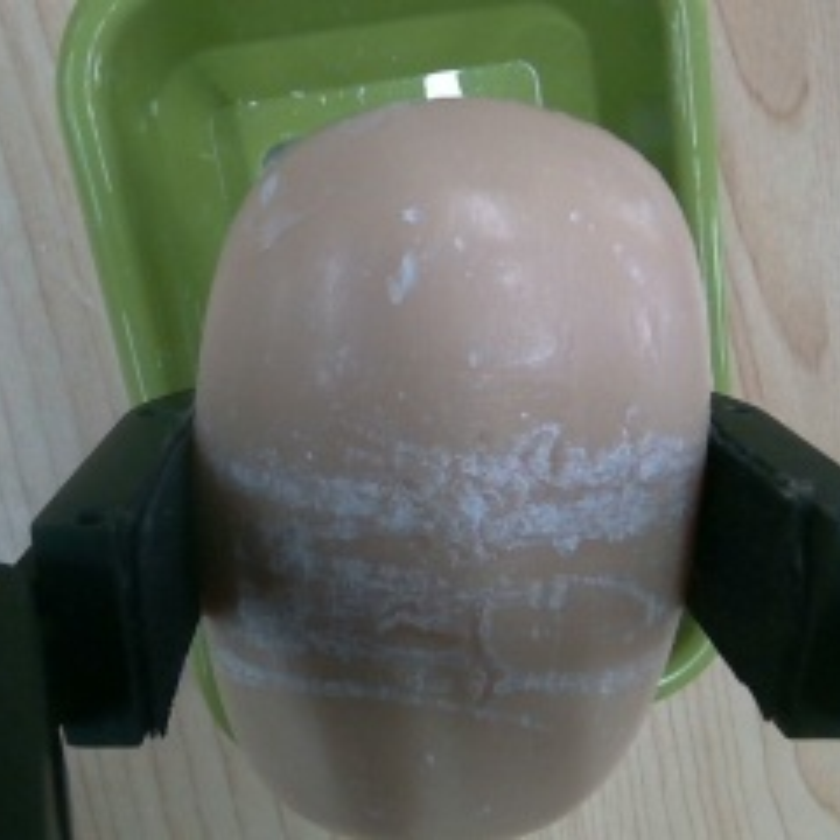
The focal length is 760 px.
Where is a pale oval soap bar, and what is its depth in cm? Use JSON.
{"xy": [453, 397], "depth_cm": 6.5}
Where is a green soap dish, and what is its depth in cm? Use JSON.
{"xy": [201, 78], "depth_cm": 11.9}
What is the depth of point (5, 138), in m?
0.135
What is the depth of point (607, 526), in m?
0.070
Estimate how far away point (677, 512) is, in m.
0.075
